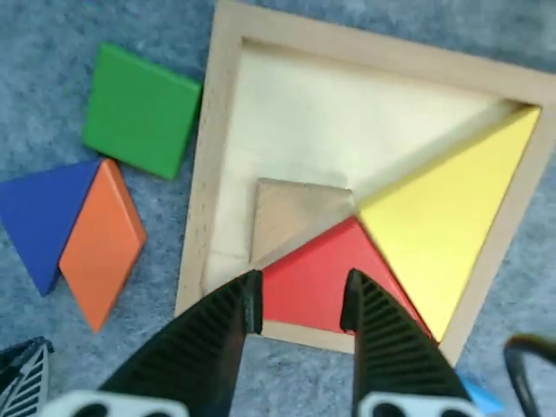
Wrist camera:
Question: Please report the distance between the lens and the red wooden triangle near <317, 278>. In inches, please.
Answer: 6.0 in

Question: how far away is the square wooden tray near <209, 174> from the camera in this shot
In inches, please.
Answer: 5.5 in

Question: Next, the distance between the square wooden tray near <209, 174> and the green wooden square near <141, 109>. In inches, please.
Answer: 1.2 in

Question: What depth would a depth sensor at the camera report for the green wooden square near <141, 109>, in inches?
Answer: 5.2 in

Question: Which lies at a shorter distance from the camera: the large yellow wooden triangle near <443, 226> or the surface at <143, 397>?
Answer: The surface at <143, 397>

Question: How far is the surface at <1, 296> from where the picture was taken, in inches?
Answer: 6.6 in

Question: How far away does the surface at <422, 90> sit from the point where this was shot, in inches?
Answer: 5.3 in

